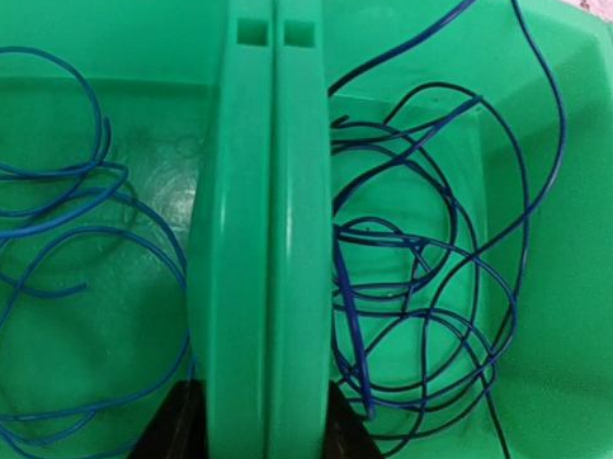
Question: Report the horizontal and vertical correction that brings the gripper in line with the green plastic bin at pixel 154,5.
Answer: Approximately 29 mm left and 83 mm up.

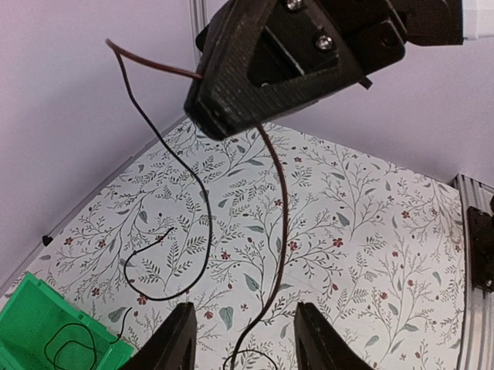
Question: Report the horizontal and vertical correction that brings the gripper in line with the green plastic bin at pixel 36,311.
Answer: Approximately 311 mm left and 206 mm down.

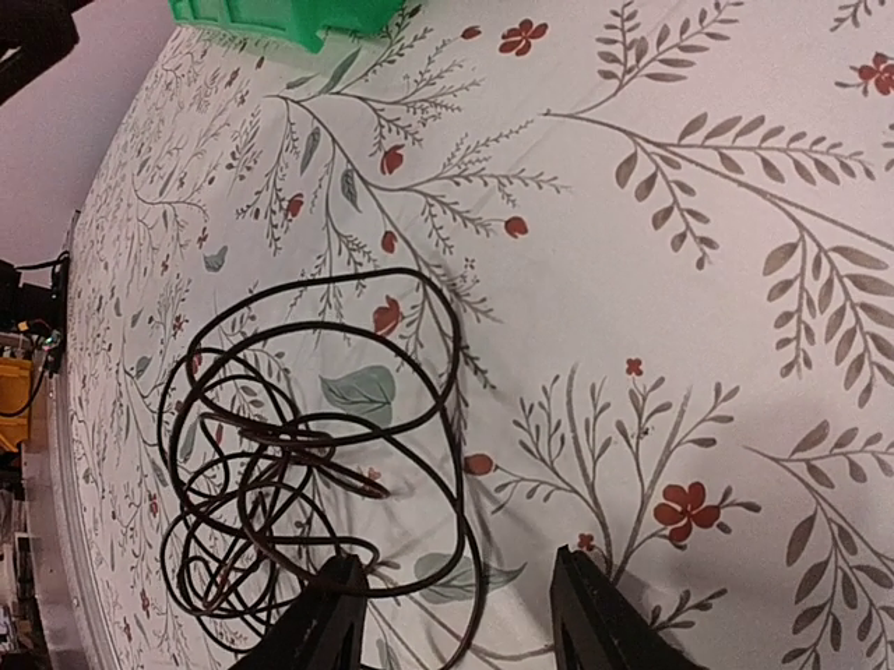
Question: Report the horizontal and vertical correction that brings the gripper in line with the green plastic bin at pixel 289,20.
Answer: Approximately 62 mm left and 132 mm up.

